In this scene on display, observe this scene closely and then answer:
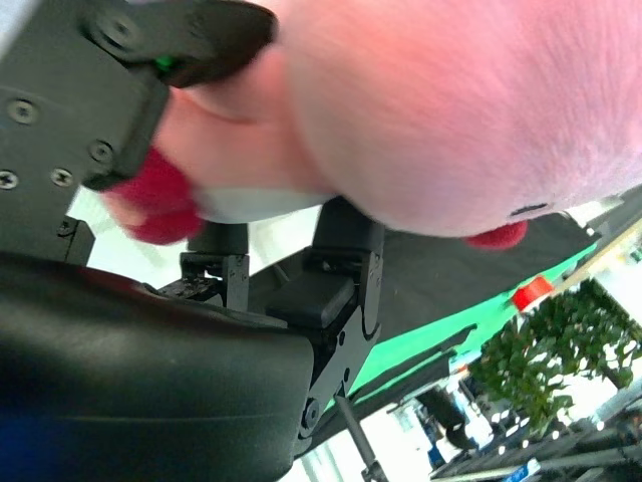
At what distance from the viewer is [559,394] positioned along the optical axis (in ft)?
14.97

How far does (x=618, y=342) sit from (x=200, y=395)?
5.50m

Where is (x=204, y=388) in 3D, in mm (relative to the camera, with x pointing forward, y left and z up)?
(64, 19, -23)

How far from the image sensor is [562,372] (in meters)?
4.60

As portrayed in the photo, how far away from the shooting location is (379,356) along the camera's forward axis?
0.88m

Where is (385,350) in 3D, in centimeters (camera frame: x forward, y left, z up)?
(87.3, -13.7, -23.6)

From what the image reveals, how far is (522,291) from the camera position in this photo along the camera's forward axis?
1.00 meters

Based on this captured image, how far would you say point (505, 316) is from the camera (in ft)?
3.94

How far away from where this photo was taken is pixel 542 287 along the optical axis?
39.44 inches

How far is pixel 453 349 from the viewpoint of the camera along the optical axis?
127.3 cm

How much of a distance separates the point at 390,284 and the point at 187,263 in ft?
2.53

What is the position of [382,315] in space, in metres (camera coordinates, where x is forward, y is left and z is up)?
(0.850, -0.126, -0.154)

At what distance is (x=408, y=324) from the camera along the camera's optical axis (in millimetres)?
853

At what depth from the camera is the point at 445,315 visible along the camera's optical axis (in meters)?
0.88

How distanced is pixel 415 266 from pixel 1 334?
892 mm
